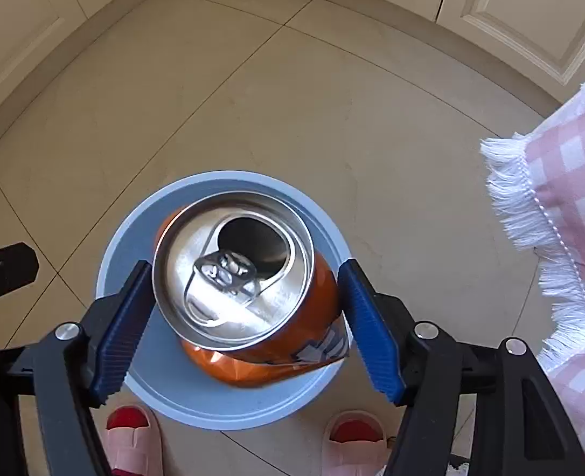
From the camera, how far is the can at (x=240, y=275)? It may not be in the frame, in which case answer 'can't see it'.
Maybe 0.101 m.
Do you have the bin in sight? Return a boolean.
true
